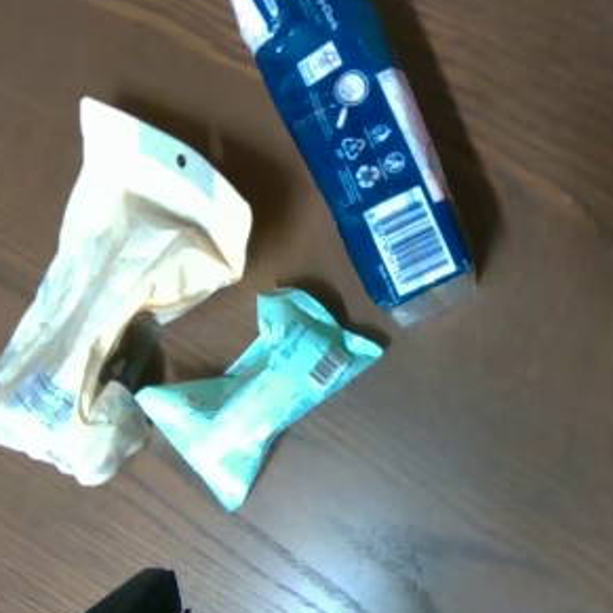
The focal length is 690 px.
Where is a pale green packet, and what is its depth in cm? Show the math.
Position in the image: (224, 416)
Opposite edges: (183, 454), (321, 306)
Size in pixels = sqrt((321 - 183)**2 + (454 - 306)**2) = 202 px
True size ~ 11.4 cm
Distance = focal length * true size / size in pixels = 690 * 11.4 / 202 = 38.9 cm
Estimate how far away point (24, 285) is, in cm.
45.1
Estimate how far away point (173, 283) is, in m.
0.38
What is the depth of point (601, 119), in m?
0.39
